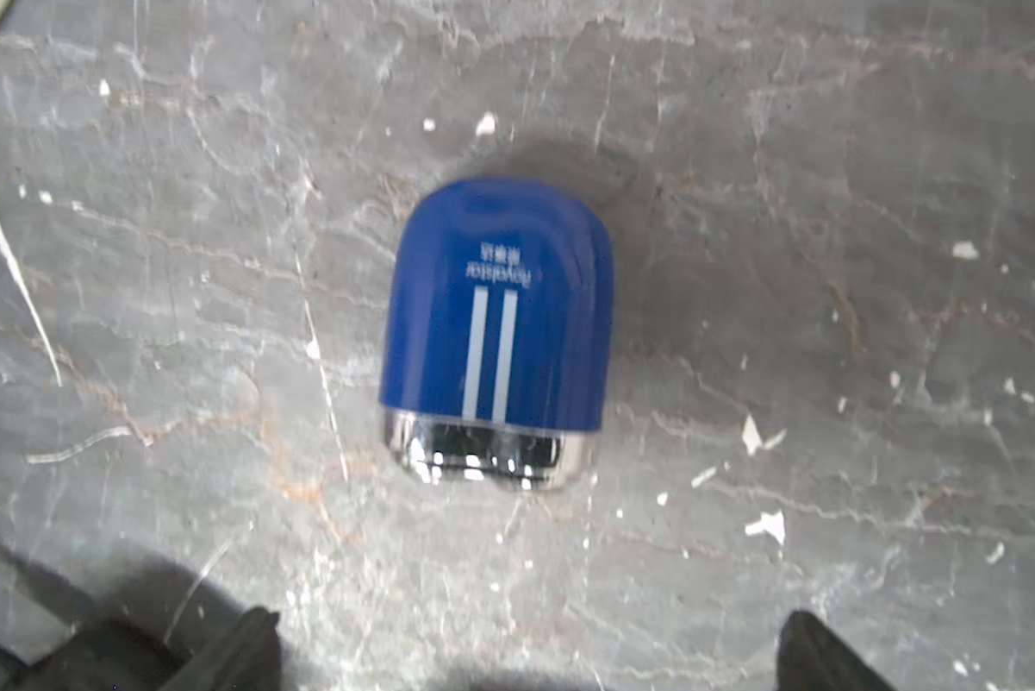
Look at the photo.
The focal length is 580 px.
A gripper closing on the blue shaver near (501,301) needs an opening of about 2.1 in.
The distance from the camera to the blue shaver near (501,301) is 5.2 in.
